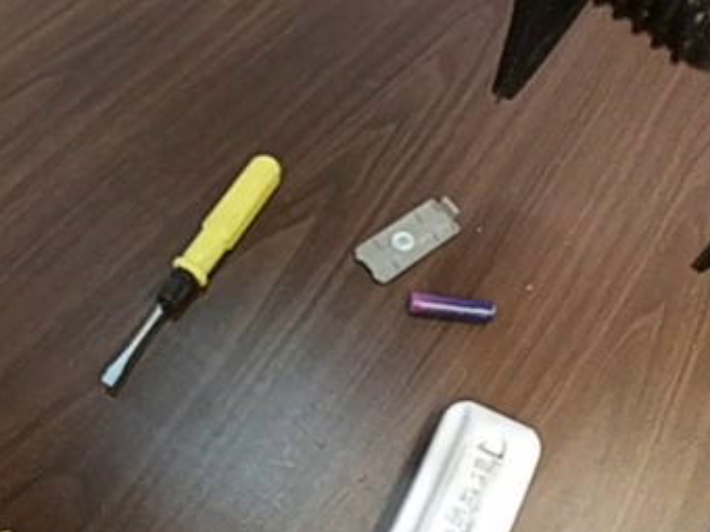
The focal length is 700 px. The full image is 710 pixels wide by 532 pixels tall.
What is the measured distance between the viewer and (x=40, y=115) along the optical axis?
386mm

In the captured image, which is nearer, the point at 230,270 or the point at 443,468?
the point at 443,468

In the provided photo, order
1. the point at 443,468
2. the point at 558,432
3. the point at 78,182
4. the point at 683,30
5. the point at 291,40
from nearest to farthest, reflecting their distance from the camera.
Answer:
the point at 683,30 < the point at 443,468 < the point at 558,432 < the point at 78,182 < the point at 291,40

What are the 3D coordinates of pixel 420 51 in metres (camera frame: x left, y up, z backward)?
(-0.044, 0.139, -0.443)

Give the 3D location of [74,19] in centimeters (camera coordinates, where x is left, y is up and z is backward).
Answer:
(18.7, 16.6, -42.6)

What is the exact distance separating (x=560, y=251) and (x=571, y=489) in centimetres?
13.2

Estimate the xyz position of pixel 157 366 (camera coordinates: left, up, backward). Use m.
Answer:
(0.094, -0.049, -0.326)

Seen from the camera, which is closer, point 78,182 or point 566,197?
point 78,182

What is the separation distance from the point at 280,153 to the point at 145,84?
0.10 m

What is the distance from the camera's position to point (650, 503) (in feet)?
1.05

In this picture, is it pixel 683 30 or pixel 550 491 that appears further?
pixel 550 491

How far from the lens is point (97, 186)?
0.37 meters

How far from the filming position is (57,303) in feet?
1.09

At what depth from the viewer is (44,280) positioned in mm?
338

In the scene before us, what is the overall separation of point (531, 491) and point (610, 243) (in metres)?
0.15

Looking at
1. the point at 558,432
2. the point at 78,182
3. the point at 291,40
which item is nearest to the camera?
the point at 558,432

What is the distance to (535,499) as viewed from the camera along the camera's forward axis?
0.32 meters

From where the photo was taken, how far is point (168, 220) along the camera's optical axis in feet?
1.19

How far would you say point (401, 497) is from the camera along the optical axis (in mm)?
311

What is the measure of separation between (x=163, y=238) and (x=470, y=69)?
0.22 meters

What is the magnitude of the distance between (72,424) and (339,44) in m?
0.28

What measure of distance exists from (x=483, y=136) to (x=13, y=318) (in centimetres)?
28.5

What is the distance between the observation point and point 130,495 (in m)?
0.29
